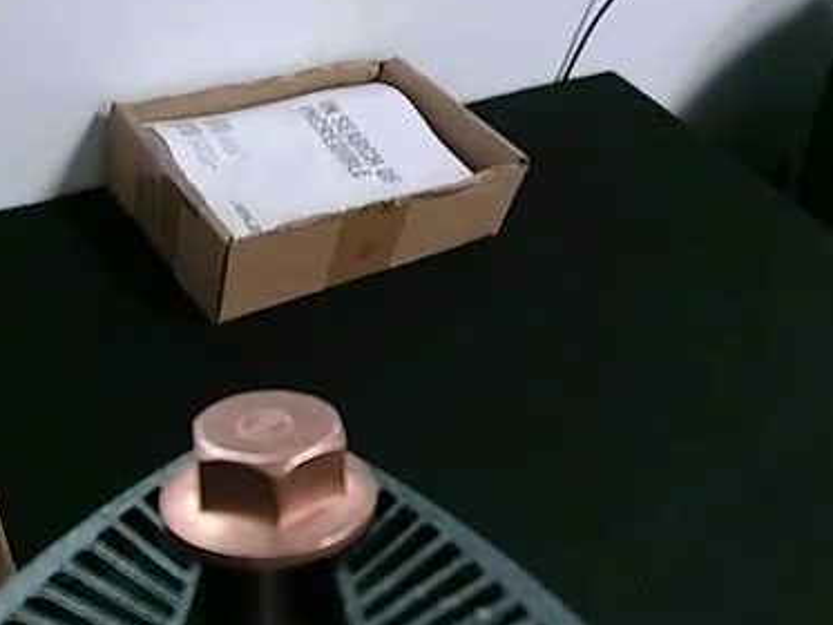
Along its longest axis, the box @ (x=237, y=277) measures 19.3 centimetres.
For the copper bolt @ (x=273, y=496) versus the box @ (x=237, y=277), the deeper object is the box.
